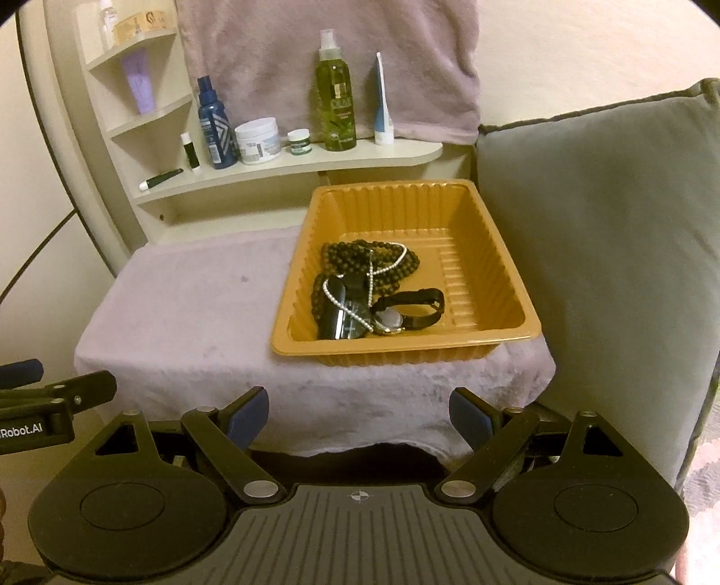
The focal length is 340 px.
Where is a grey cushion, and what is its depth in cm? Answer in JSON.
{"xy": [603, 202], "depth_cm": 23.2}
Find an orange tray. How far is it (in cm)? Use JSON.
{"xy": [443, 220], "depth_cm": 43.5}
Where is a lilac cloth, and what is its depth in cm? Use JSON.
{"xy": [181, 330], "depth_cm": 35.6}
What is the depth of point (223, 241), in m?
0.475
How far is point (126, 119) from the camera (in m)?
0.383
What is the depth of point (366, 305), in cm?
31.4
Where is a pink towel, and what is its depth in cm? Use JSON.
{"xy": [256, 49], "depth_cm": 35.0}
